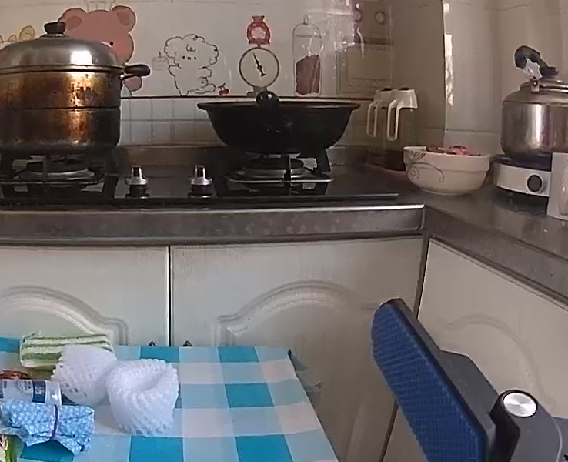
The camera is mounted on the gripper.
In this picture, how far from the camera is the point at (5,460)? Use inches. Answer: 14.4 inches.
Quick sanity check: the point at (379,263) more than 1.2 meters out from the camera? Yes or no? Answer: No.
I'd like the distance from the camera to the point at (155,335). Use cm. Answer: 69.0 centimeters.
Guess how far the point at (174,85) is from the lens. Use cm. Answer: 110.1 centimeters.
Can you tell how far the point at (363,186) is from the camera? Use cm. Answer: 84.5 centimeters.
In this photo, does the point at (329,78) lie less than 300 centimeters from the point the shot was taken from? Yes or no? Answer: Yes.
